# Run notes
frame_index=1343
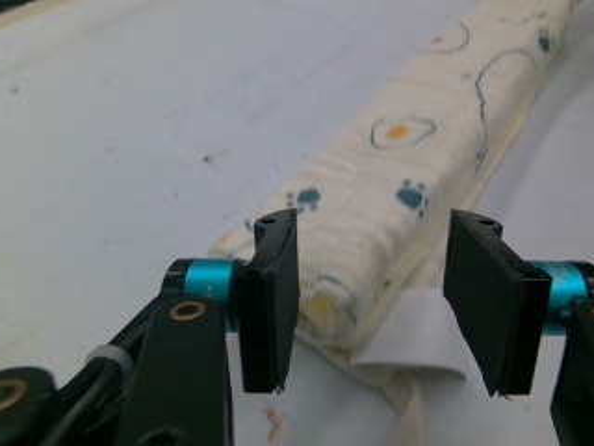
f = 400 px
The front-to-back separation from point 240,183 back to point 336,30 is 3.9 inches.
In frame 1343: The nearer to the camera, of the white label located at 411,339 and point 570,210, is the white label located at 411,339.
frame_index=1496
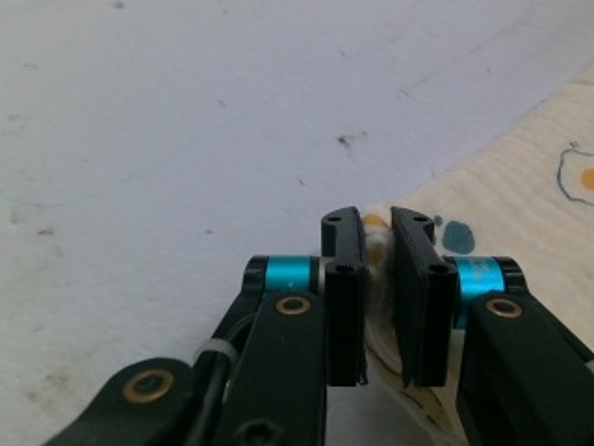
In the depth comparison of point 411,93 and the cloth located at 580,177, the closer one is the cloth located at 580,177.
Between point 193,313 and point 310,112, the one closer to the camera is point 193,313.
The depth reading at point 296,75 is 7.6 inches.
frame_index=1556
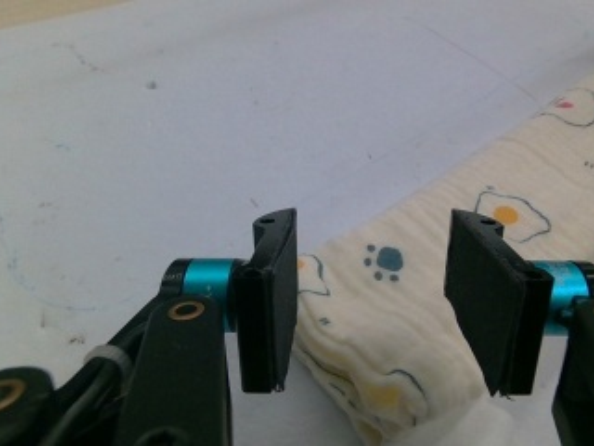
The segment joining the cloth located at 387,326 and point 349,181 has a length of 3.7 inches.
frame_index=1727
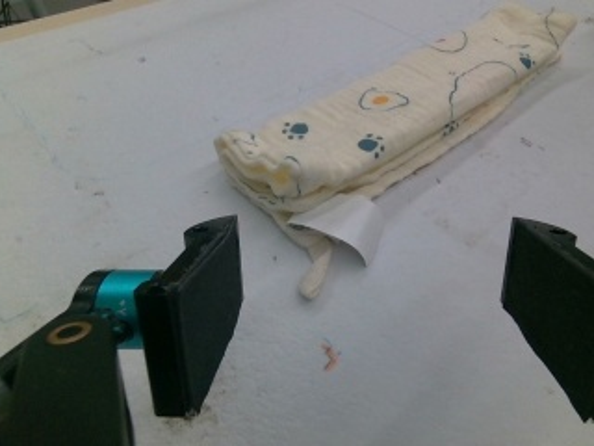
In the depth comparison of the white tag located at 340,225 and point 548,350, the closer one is point 548,350.
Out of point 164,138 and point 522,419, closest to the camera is point 522,419.
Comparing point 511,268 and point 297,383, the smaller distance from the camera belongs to point 511,268.
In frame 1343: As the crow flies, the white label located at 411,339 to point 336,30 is 10.1 inches.
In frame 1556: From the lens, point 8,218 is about 6.9 inches away.
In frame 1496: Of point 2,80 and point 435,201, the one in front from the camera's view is point 435,201.
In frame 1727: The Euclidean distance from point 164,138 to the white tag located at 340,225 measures 5.3 inches.
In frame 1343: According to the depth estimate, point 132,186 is 8.5 inches from the camera.
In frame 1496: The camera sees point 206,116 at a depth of 7.1 inches.
